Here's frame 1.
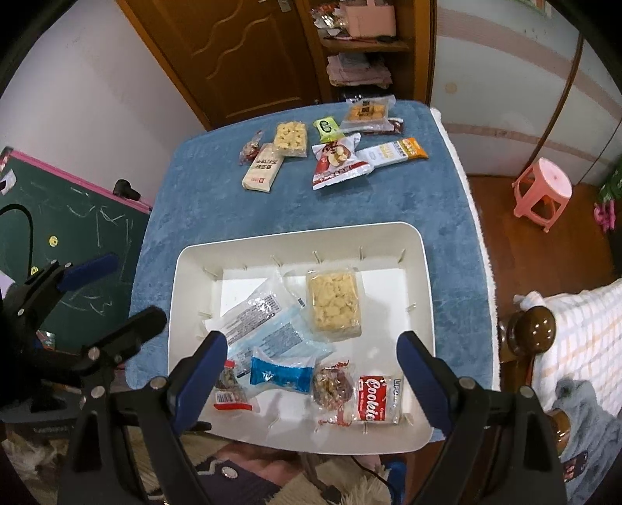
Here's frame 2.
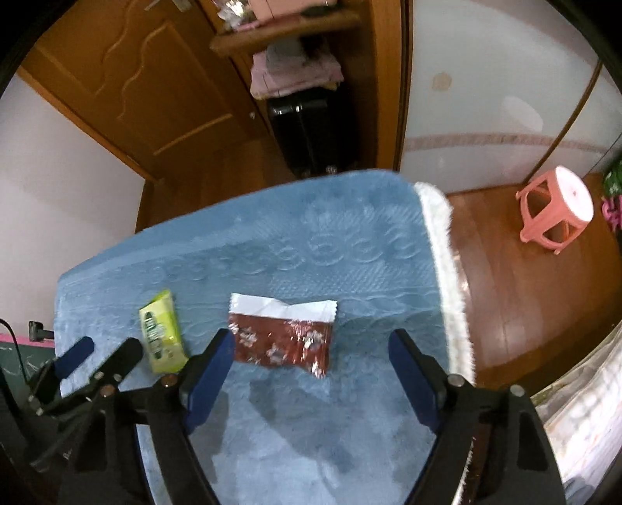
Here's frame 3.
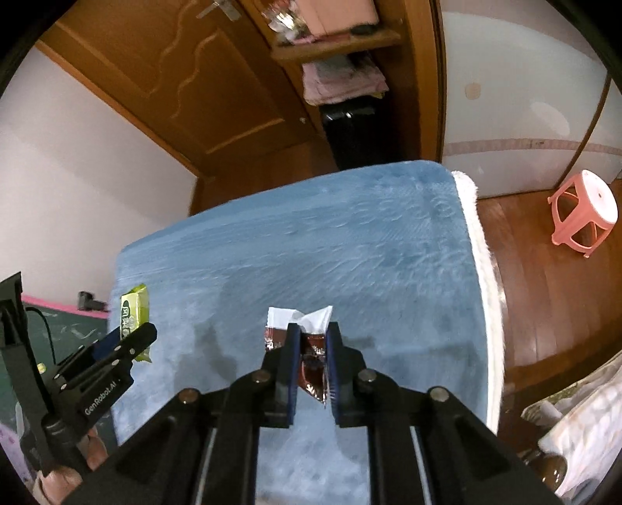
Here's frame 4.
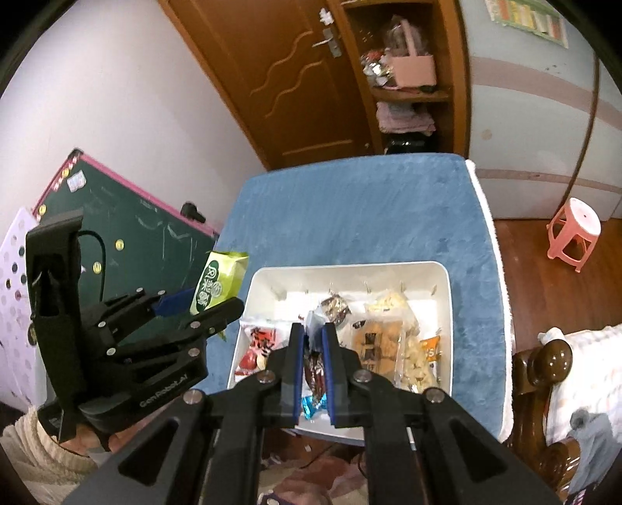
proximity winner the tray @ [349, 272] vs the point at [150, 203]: the tray @ [349, 272]
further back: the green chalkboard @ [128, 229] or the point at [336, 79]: the point at [336, 79]
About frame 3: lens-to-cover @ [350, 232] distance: 24 centimeters
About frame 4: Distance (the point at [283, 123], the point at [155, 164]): 92 centimeters
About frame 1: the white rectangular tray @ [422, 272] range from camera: 23 centimeters
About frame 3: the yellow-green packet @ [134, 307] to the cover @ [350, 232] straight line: 23 centimeters
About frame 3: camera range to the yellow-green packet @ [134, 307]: 18 centimeters
